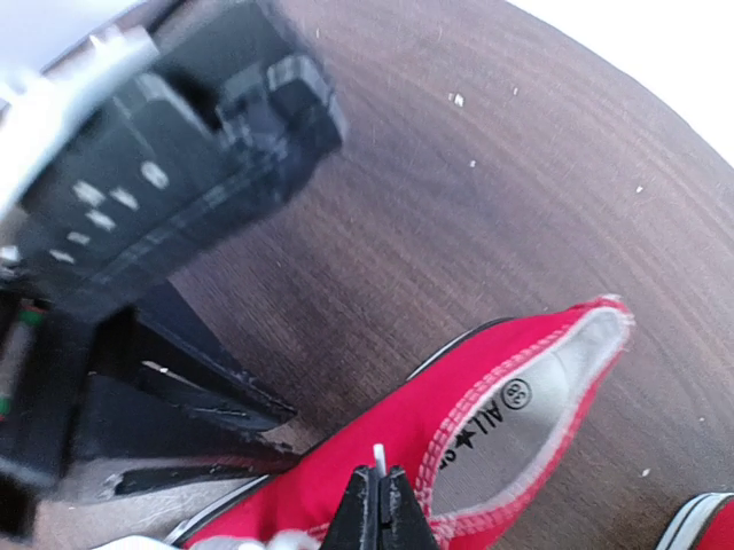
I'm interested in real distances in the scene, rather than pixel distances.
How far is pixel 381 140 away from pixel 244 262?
0.11m

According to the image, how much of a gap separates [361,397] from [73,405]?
12.3 centimetres

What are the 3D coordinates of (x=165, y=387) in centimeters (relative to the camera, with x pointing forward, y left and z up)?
(11.8, 7.2, -4.0)

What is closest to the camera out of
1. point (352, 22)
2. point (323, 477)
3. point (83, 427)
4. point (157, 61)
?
point (157, 61)

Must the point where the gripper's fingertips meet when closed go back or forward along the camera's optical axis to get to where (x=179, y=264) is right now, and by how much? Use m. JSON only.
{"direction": "back", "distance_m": 0.047}

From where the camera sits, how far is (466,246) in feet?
0.65

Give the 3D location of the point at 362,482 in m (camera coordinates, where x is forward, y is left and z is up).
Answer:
(0.080, 0.002, -0.048)

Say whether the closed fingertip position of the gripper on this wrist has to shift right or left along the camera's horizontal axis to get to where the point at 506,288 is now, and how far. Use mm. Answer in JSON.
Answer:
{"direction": "right", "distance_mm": 66}

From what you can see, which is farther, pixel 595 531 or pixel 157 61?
pixel 595 531

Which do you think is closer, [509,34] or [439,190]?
[439,190]

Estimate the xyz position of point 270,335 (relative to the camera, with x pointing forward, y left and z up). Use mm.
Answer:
(176, 48, -29)

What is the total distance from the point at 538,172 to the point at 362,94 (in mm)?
123

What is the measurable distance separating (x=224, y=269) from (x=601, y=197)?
0.23 m

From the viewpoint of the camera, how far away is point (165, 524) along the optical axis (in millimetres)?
138

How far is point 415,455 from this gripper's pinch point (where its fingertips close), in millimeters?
14

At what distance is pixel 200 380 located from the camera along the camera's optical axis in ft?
0.36

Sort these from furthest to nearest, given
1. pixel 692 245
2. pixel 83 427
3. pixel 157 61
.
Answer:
pixel 692 245, pixel 83 427, pixel 157 61

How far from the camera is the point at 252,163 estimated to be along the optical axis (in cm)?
3.7

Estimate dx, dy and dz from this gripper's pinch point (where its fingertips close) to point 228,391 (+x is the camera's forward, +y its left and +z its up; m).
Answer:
(0.022, 0.047, 0.017)

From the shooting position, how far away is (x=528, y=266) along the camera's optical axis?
194 mm

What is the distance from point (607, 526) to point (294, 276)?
0.675 feet

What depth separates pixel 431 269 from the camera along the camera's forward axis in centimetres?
19.2

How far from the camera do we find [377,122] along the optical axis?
0.749 ft

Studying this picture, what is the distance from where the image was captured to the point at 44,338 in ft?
0.21

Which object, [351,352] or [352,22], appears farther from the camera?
[352,22]

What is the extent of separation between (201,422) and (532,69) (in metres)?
0.31

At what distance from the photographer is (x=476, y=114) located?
23.5 centimetres
